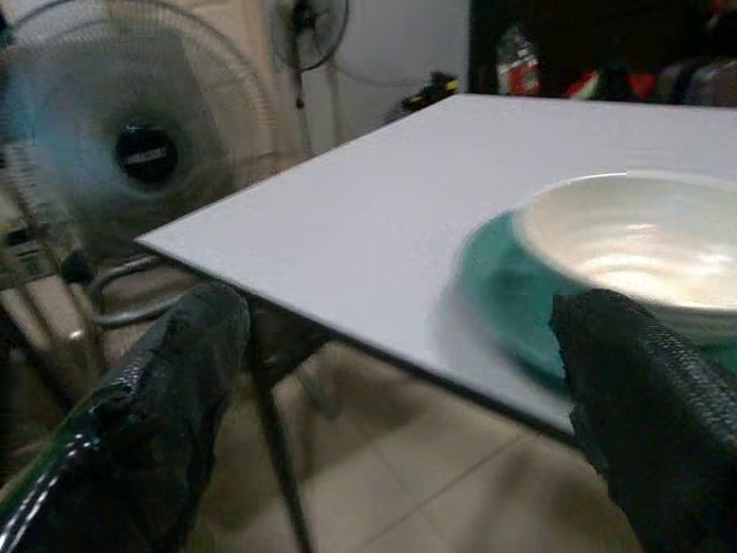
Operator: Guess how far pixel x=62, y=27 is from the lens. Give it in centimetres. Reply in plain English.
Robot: Along the camera's viewing axis, pixel x=62, y=27 is 68.0 centimetres out.
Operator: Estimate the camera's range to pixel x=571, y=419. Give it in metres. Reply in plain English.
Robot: From the viewpoint of this photo, pixel x=571, y=419 is 0.090 metres away.
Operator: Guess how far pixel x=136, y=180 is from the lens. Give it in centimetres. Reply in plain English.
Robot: The camera sees pixel x=136, y=180 at a depth of 76.5 centimetres.
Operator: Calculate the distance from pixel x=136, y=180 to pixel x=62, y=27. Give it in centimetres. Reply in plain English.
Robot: The straight-line distance between pixel x=136, y=180 and pixel x=62, y=27 is 23.2 centimetres.
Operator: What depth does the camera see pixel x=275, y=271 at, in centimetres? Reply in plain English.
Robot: Measured from the camera, pixel x=275, y=271 is 39.2 centimetres away.
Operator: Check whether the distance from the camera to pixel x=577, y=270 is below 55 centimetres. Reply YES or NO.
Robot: YES
